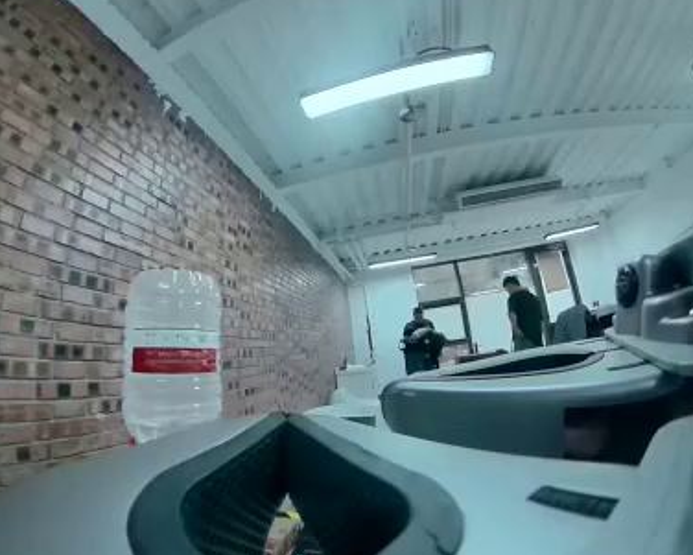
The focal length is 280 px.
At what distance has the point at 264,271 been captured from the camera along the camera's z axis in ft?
6.753

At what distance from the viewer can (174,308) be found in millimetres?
531

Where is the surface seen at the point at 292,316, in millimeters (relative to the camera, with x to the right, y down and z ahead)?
(-491, 360, 2504)

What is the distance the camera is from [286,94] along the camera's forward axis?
1.828m

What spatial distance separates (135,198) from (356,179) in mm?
2461

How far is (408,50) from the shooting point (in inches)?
60.06

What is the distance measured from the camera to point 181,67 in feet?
4.183

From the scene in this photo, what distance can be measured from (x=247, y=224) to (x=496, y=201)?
3030 mm

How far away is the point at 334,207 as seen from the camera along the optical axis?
353.1 centimetres

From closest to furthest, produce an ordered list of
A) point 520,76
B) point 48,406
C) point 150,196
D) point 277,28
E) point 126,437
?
1. point 48,406
2. point 126,437
3. point 150,196
4. point 277,28
5. point 520,76

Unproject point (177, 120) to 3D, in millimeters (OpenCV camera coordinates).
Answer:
(-903, -878, 1218)

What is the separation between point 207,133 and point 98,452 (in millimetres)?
1775

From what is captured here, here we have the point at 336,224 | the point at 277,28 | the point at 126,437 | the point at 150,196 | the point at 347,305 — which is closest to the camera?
the point at 126,437

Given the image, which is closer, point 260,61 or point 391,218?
point 260,61

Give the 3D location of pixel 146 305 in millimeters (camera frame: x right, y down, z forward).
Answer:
(-435, 66, 511)

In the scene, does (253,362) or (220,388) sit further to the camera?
(253,362)

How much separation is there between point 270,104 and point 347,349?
393.9 centimetres

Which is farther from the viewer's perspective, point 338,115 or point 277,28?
point 338,115

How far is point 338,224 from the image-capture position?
4006mm

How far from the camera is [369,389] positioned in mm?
3730

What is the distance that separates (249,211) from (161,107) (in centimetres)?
98.9

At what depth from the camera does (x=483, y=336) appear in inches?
200.03

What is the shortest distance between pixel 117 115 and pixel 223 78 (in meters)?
1.041
